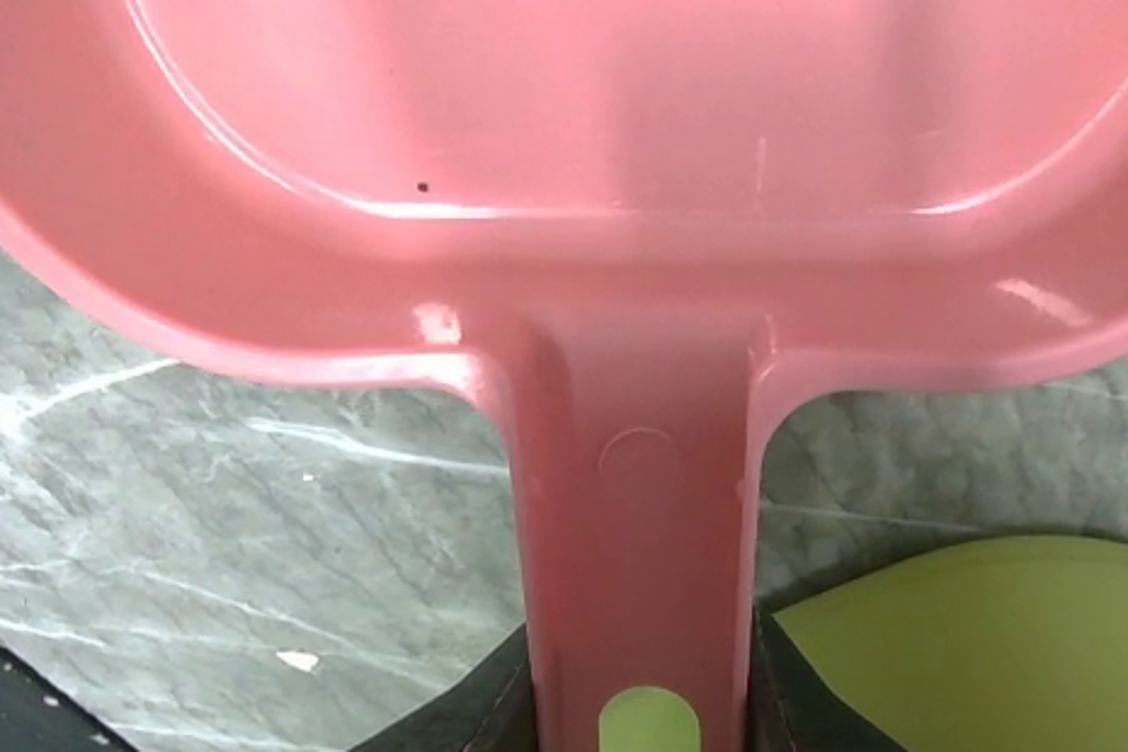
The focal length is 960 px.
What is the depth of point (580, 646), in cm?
11.3
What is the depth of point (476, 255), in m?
0.116
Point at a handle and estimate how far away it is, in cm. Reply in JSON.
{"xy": [634, 447], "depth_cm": 10.4}
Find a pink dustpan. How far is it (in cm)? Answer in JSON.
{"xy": [639, 192], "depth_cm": 11.6}
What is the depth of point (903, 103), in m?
0.109
